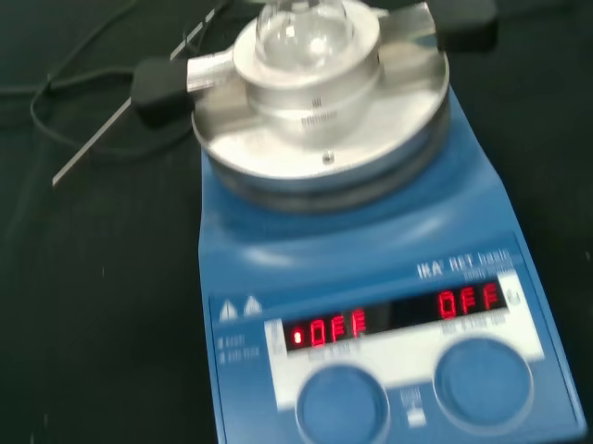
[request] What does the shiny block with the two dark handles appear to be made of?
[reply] Silvery metal
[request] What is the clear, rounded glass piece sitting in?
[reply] A round silvery holder
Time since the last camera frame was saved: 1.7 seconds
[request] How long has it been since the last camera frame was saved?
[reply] It has been 1.7 seconds since the last camera frame was saved.
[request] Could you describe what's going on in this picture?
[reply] A blue IKA lab device with two round knobs sits on a dark surface, and both of its red displays are lit. A shiny round piece with dark handles rests on its top and holds something clear and rounded. A thin rod and a dark cable lie off to the left.
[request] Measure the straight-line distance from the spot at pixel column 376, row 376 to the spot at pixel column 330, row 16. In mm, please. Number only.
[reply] 177
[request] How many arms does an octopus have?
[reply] An octopus has eight arms.
